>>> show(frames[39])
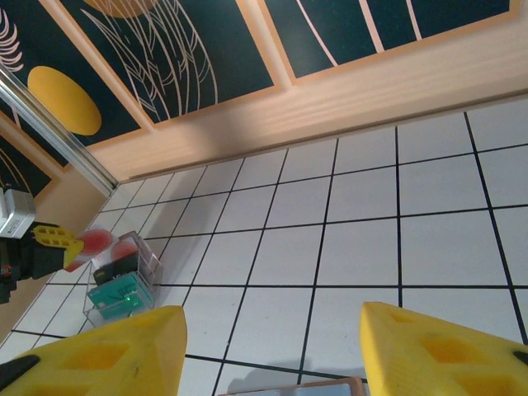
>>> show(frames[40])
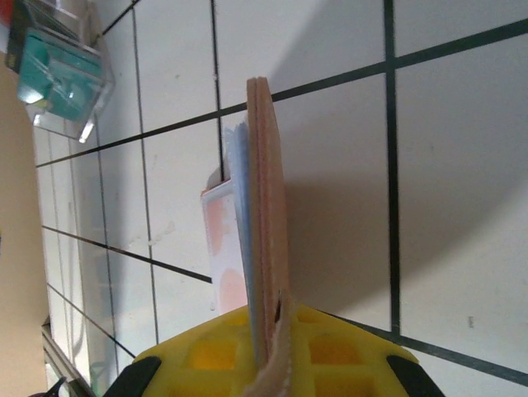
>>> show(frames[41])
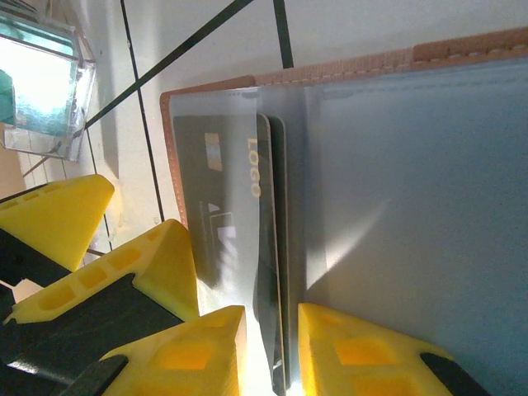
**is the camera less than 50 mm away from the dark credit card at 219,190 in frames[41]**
No

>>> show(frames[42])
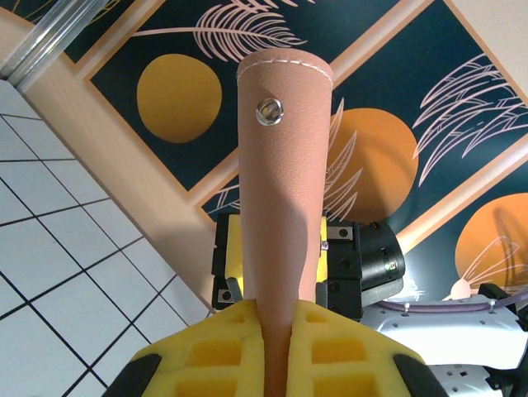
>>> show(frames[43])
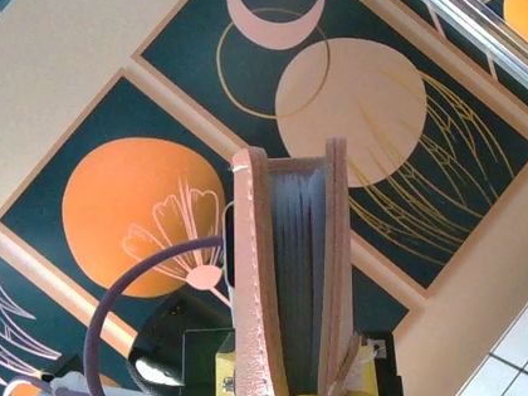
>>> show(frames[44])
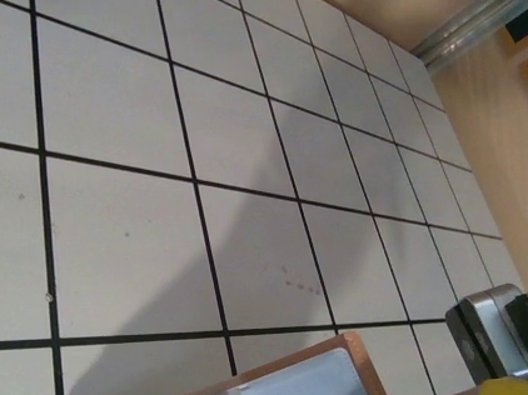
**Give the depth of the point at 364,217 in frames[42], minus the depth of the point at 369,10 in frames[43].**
-167 mm

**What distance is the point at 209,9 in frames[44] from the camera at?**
431 mm

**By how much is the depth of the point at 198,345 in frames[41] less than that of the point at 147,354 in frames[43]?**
225 mm

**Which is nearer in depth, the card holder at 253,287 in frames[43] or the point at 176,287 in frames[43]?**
The card holder at 253,287 in frames[43]

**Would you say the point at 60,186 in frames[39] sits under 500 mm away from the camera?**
No

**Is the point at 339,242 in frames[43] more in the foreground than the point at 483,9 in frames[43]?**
Yes

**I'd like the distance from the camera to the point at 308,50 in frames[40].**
139 mm

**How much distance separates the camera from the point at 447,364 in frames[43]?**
759 mm

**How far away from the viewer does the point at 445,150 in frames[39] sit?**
460 mm

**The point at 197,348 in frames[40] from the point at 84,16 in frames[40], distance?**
338 mm

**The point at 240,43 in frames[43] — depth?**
849 mm

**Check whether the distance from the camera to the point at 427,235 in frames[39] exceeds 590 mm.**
No

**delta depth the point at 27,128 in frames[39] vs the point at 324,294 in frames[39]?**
385 mm

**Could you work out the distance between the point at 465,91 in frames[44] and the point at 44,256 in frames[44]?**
718 mm

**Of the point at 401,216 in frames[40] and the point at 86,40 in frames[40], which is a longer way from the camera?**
The point at 86,40 in frames[40]

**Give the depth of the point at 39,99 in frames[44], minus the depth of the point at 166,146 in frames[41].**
120 mm

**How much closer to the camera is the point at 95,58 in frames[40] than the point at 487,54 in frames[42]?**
330 mm

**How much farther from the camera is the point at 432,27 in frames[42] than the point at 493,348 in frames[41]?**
553 mm

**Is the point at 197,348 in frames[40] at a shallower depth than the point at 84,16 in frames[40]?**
Yes

